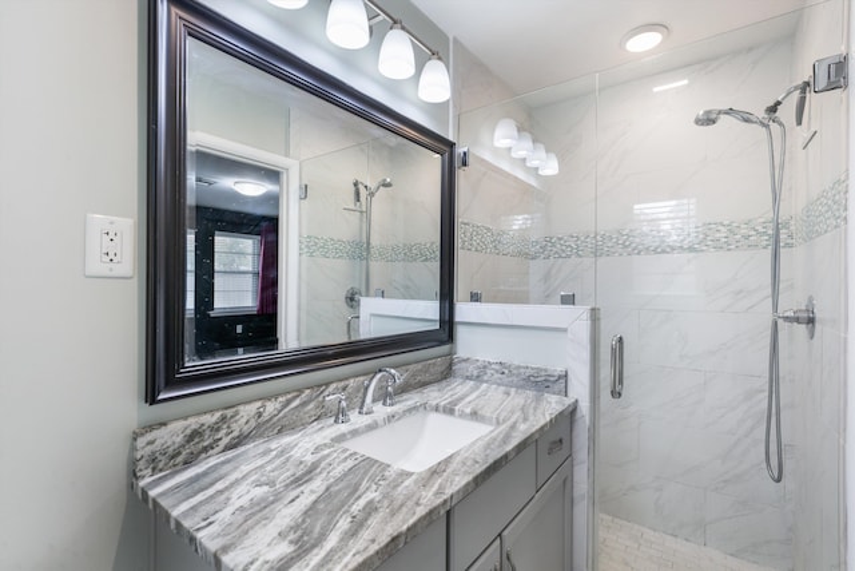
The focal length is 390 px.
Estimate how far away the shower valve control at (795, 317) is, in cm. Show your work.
Edge pixels: (809, 296), (809, 338)
Actual size ≈ 15.7 cm
Apparent size = 338 − 296 = 42 px
Distance = focal length × actual size ÷ apparent size = 390 × 15.7 ÷ 42 = 145.8 cm
